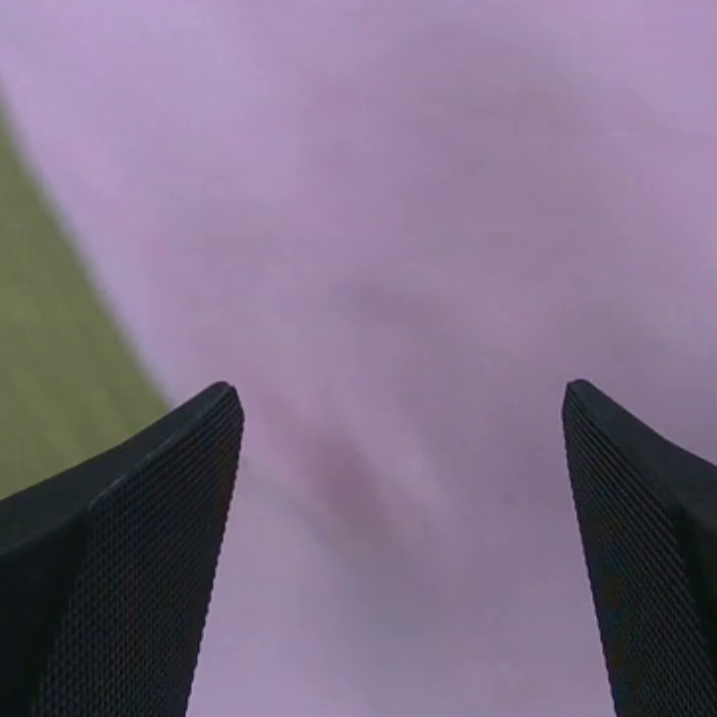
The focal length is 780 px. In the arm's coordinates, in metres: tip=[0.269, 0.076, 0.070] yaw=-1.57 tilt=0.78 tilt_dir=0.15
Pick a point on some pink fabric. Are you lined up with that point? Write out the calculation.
Pink fabric: pixel (419, 125)
Going straight down, the gripper lands at: (439, 353)
Error right in the picture ≈ -0.004 m
Error up in the picture ≈ 0.058 m
Picture right, in the arm's axes = (cos(yaw), sin(yaw)) = (cos(-1.57), sin(-1.57)) = (0.001, -1.000)
Picture up, in the arm's axes = (-sin(yaw), cos(yaw)) = (1.000, 0.001)
Move = error right · picture right + error up · picture up = -0.004 · (0.001, -1.000) + 0.058 · (1.000, 0.001) = (0.058, 0.004) m
Target = tip + move = (0.269, 0.076) + (0.058, 0.004) = (0.327, 0.080) m
Distance to move = √(0.058² + 0.004²) = 0.058 m
Lined up (within 0.02 m)? 0.058 ≥ 0.02, so no
